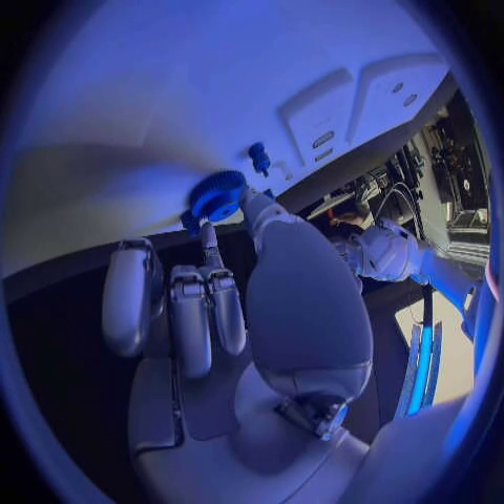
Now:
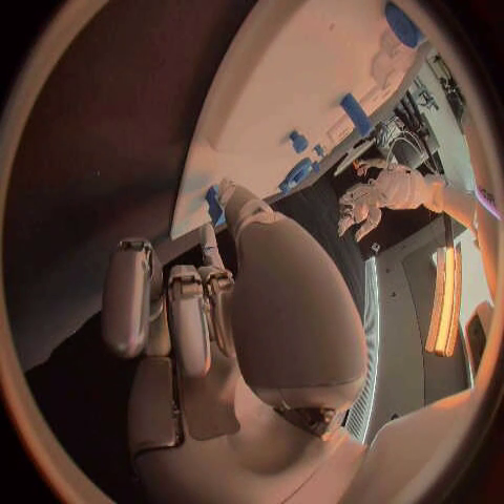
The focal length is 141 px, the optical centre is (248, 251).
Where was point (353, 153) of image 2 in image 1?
[329, 202]
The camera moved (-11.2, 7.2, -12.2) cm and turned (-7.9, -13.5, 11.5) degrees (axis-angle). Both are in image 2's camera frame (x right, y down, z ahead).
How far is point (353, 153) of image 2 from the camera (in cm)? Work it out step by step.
In image 1: (329, 202)
Lens distortion: too large to triangulate
Estimated depth: about 113.1 cm
